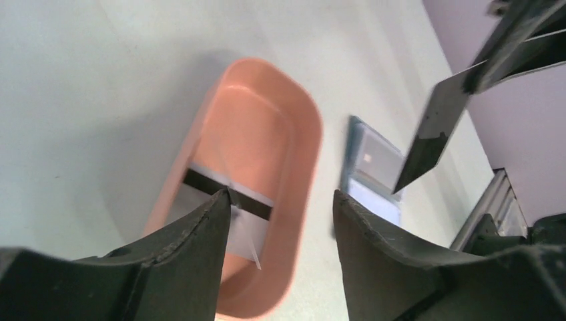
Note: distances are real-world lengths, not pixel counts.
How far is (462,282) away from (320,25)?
1.251 feet

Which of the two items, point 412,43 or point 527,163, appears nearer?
point 412,43

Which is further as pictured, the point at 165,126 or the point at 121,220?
the point at 165,126

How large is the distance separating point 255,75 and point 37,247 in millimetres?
193

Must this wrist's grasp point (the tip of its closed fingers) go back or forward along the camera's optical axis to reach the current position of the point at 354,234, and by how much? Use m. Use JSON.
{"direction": "back", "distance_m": 0.051}

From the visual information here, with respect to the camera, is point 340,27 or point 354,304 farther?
point 340,27

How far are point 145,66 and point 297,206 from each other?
16.2 cm

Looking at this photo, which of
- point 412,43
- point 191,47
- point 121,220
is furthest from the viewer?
point 412,43

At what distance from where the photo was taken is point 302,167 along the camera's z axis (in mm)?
262

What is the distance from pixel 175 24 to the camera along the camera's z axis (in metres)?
0.242

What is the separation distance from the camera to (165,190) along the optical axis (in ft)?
0.667

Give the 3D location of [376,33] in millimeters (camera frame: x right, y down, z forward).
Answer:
(149, -208, 462)

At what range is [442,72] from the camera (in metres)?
0.599

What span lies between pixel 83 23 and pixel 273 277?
0.746ft

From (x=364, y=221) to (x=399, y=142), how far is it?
355 millimetres

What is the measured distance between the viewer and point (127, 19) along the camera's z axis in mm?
218

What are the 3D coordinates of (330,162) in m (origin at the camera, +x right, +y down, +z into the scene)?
(0.051, 0.001, 0.320)

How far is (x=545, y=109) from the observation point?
0.601m

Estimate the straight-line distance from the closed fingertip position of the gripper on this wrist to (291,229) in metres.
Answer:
0.095

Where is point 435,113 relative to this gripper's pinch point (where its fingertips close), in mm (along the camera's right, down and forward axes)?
(87, -45, 11)

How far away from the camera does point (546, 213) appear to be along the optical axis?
26.09 inches

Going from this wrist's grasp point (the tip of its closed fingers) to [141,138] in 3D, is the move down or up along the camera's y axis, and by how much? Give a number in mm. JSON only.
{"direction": "up", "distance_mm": 35}

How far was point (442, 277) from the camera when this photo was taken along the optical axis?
0.047 meters

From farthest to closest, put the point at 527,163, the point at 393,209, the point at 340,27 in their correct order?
the point at 527,163 > the point at 340,27 > the point at 393,209

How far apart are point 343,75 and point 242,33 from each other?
0.149 m

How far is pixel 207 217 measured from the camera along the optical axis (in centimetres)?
10.3

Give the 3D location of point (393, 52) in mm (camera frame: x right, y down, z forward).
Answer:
(184, -184, 482)
